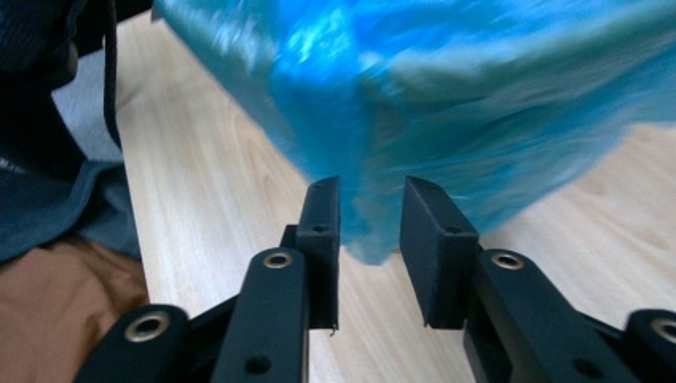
<question>Looking at this photo, what's the depth of point 238,112 in cm?</question>
<answer>36.8</answer>
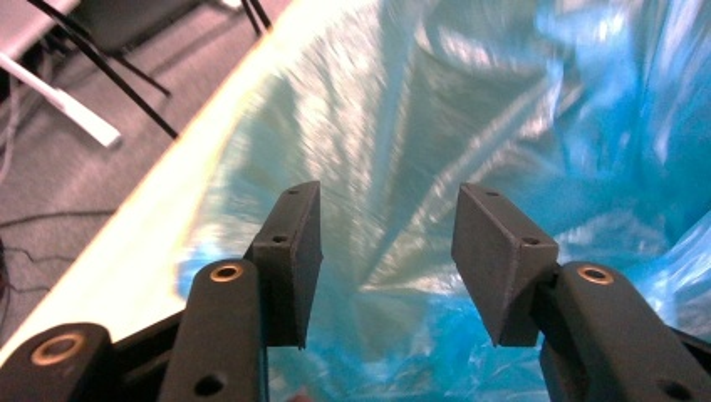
<question>Looking at this photo, what's the depth of point 336,272 in cm?</question>
<answer>30.3</answer>
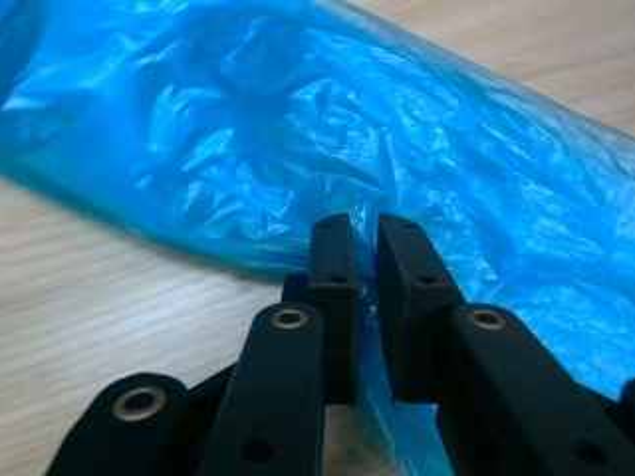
<question>Looking at this photo, what's the depth of point 320,217 in cm?</question>
<answer>10.6</answer>
